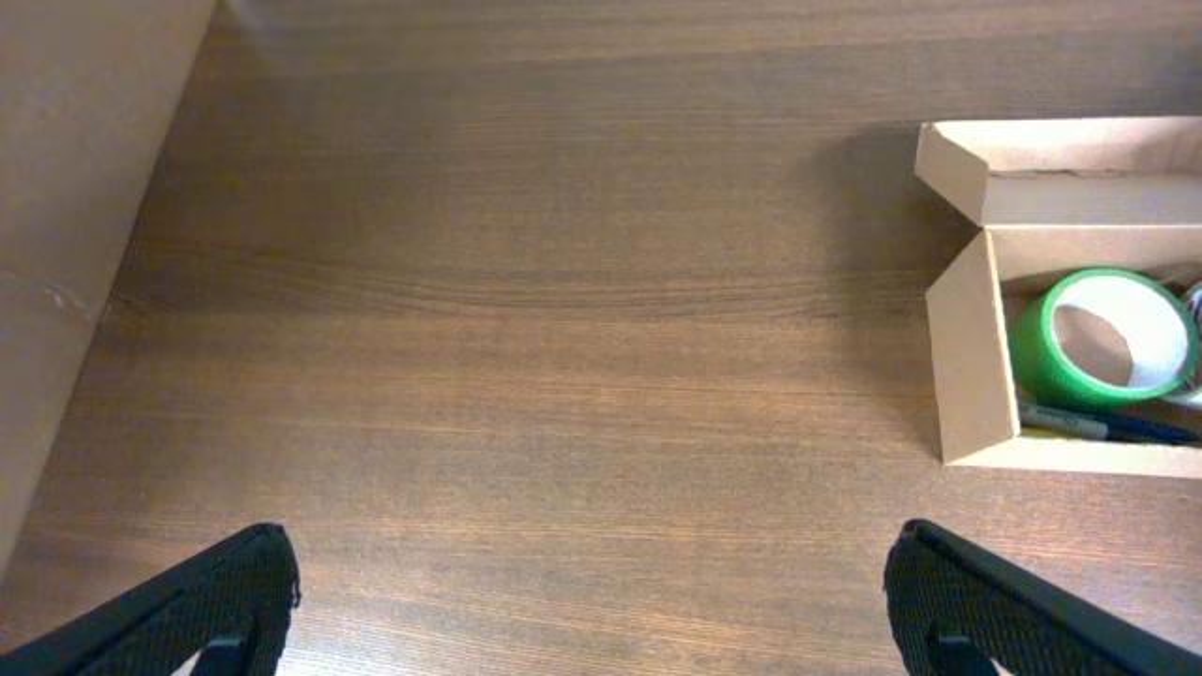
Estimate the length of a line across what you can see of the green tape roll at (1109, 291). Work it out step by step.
Real span: about 9.0 cm
Edges: (1087, 271), (1115, 404)
Span in the image = sqrt((1115 - 1087)^2 + (404 - 271)^2) = 136 px
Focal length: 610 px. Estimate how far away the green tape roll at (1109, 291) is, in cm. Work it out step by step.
Distance from the camera = focal length * real span / span in the image = 610 * 9.0 / 136 = 40.4 cm
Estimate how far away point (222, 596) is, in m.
0.078
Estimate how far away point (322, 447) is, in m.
0.495
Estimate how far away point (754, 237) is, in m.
0.507
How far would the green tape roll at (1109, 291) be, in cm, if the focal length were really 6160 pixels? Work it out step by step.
Distance from the camera = focal length * real span / span in the image = 6160 * 9.0 / 136 = 407.6 cm
